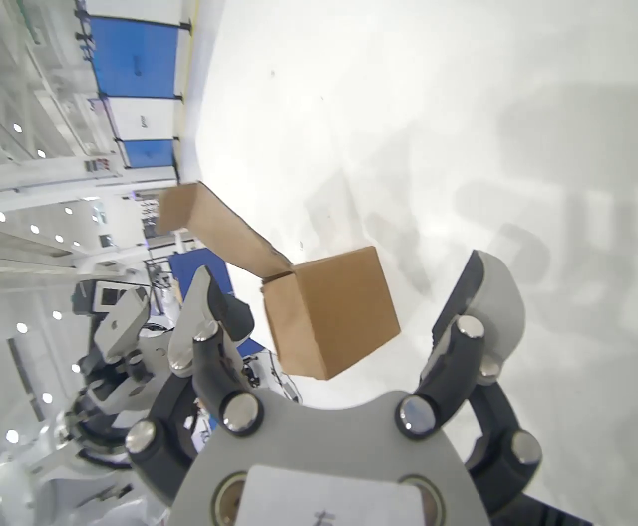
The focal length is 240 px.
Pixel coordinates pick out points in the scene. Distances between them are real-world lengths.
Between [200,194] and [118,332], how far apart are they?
0.336 feet

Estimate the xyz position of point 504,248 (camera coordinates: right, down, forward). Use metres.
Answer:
(0.097, -0.002, 0.130)

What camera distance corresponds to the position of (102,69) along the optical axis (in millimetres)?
2794

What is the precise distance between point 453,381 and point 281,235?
0.31 meters

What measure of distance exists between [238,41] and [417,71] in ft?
1.07

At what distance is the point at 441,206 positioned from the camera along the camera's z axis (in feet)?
0.50

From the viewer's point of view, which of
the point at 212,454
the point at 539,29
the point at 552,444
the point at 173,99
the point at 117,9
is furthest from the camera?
the point at 173,99

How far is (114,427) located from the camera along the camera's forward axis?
18.0cm

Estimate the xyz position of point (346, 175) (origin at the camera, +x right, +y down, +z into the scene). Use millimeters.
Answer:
(19, -70, 216)

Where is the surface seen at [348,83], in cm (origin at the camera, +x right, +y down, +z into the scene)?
(1.9, -13.6, 19.1)

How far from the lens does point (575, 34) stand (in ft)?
0.28

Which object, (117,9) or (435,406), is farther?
(117,9)

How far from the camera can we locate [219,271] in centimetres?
128.3

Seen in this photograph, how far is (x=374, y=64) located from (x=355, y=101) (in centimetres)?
2.8

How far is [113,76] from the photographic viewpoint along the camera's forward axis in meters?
2.95

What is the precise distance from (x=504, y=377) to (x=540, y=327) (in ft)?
0.14

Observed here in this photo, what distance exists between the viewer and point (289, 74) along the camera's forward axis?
251 mm

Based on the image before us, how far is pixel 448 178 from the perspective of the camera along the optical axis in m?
0.15

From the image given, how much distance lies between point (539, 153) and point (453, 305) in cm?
8.8

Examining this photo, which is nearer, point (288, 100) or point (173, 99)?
point (288, 100)

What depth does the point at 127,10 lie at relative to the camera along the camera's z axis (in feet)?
7.66

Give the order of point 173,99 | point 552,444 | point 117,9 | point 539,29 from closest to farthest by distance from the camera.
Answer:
point 539,29
point 552,444
point 117,9
point 173,99

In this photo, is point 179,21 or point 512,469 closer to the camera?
point 512,469
